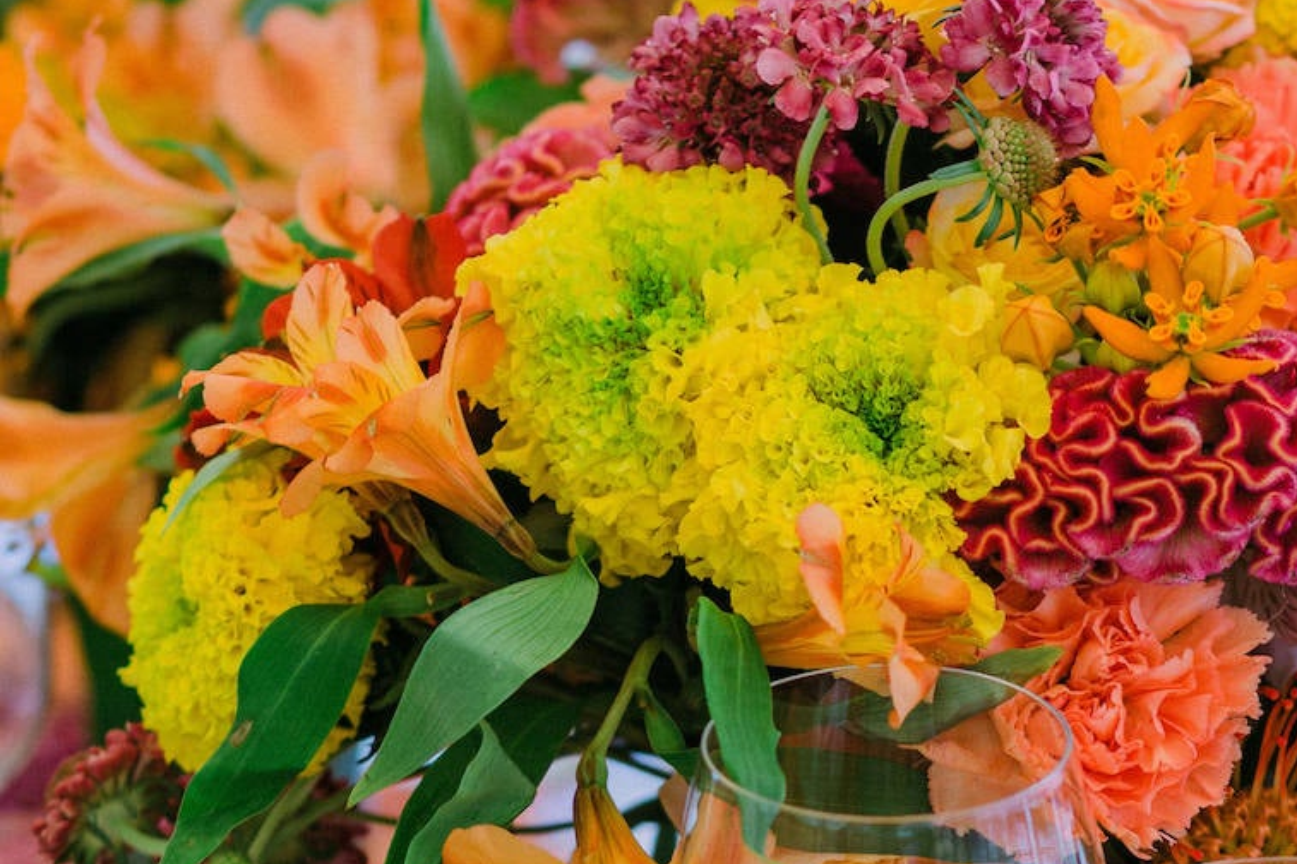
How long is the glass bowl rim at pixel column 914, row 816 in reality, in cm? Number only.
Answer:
7.4
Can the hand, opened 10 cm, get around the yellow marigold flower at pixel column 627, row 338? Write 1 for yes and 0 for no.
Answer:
1
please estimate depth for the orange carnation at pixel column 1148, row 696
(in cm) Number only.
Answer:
77.9
